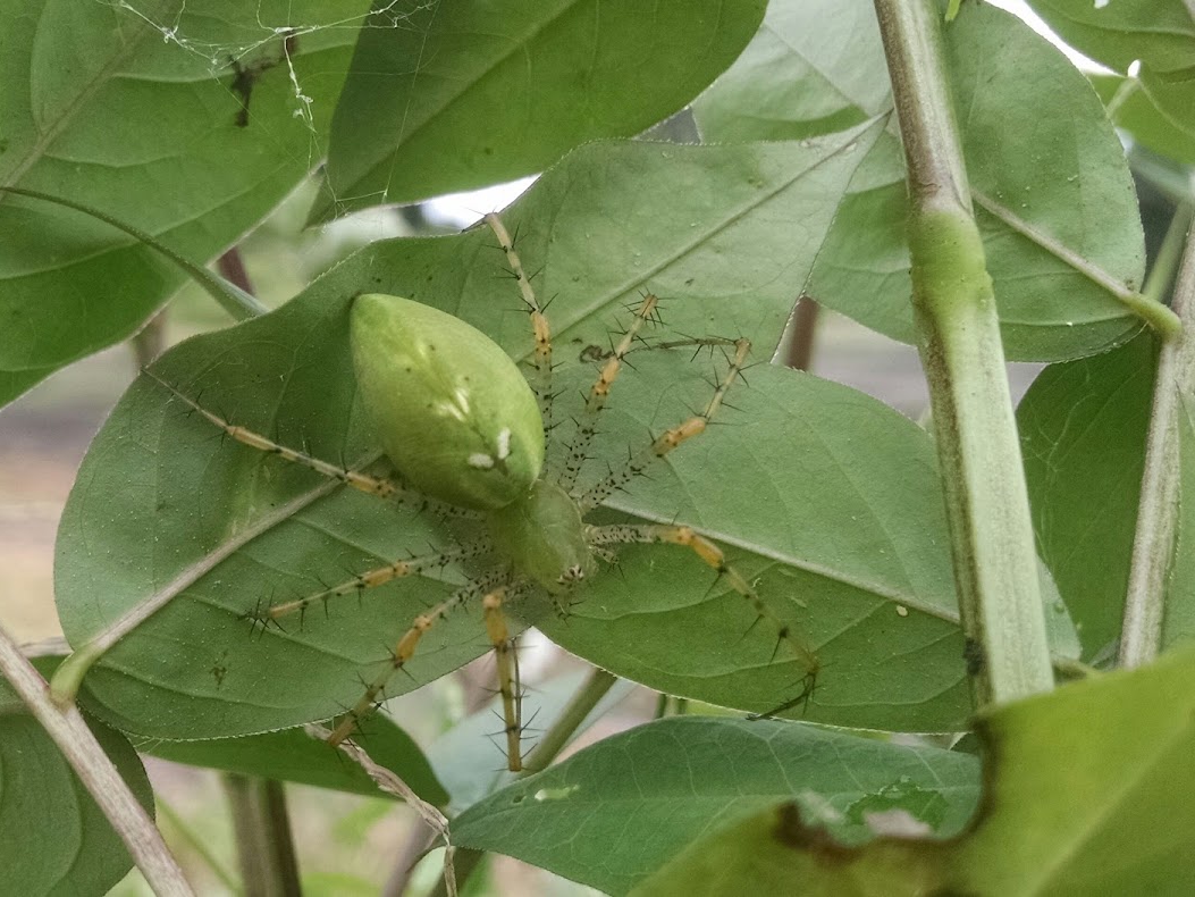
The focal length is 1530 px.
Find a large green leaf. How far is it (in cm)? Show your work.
Pixel: (302, 395)
Opposite edges: (77, 647), (860, 136)
Apparent size = √((860 − 77)² + (647 − 136)²) = 935 px
Physical size ≈ 4.9 cm
Distance = focal length × physical size ÷ apparent size = 1530 × 4.9 ÷ 935 = 8.0 cm
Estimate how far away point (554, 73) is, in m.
0.08
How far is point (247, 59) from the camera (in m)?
0.08
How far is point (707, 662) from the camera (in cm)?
8.0
